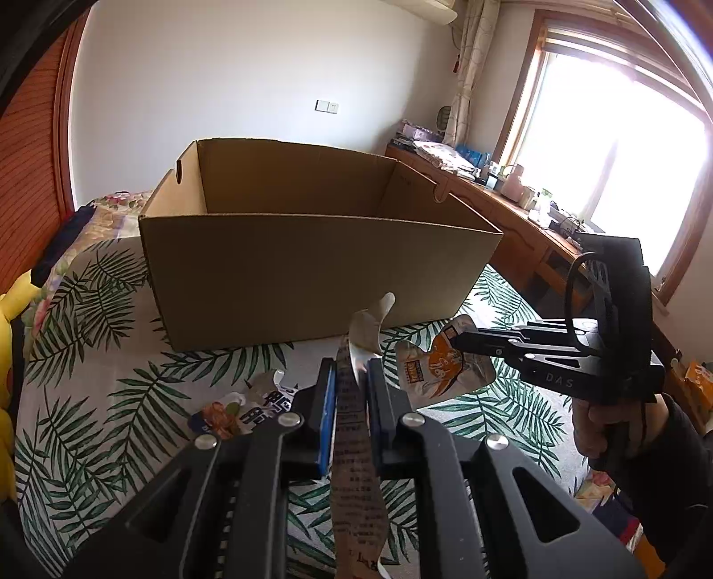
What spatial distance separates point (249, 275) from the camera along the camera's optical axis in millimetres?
166

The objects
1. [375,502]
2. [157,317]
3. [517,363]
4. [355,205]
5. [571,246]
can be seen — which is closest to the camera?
[375,502]

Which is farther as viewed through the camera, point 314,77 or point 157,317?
point 314,77

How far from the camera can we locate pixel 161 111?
3.698 feet

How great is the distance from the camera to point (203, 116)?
1309 millimetres

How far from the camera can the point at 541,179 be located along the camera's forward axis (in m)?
1.397

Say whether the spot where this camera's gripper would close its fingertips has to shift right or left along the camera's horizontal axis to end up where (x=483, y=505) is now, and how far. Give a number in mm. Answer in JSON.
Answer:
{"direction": "right", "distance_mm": 35}

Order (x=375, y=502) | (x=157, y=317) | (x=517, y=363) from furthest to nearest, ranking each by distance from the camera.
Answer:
(x=157, y=317), (x=517, y=363), (x=375, y=502)

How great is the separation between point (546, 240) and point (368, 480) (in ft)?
4.451

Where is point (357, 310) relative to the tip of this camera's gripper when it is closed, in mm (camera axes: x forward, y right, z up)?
(104, 3, 22)

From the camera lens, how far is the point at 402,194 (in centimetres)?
38.4

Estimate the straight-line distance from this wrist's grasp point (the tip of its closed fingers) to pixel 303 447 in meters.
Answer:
0.062

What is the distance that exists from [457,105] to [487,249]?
1.990 meters

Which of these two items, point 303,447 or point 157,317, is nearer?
point 303,447

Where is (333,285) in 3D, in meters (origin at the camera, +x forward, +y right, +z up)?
(0.201, -0.015, 0.008)

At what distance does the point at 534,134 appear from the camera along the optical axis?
1364mm

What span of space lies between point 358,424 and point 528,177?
1.837 m

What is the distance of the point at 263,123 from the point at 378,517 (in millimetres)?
2036

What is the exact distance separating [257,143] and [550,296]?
1.539m

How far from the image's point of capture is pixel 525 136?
1.429m

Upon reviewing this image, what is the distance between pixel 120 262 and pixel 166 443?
0.779ft

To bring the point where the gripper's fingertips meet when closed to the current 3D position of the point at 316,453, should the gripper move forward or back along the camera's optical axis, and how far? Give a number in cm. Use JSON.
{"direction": "back", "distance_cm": 6.2}

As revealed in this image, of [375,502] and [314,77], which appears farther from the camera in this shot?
[314,77]

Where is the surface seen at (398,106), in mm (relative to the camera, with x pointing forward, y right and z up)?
(1794, 352, 1520)

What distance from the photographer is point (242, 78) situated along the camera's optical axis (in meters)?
1.244

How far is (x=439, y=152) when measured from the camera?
1.606m

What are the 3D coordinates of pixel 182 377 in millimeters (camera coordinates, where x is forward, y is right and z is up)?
(175, -132, -63)
